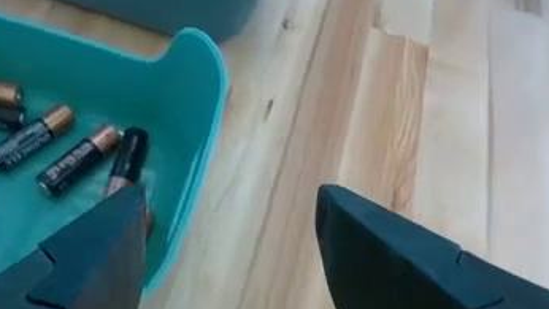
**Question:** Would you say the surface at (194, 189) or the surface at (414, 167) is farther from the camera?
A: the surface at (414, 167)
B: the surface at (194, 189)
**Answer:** A: the surface at (414, 167)

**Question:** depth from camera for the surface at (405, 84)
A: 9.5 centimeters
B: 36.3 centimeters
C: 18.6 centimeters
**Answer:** B: 36.3 centimeters

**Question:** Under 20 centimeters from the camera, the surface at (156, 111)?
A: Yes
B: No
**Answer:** B: No

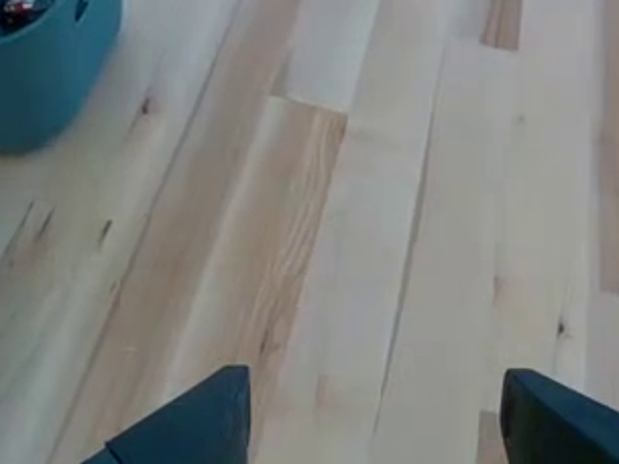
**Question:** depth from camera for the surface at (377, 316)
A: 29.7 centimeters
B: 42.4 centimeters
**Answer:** A: 29.7 centimeters

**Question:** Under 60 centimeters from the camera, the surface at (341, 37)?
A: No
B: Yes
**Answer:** B: Yes

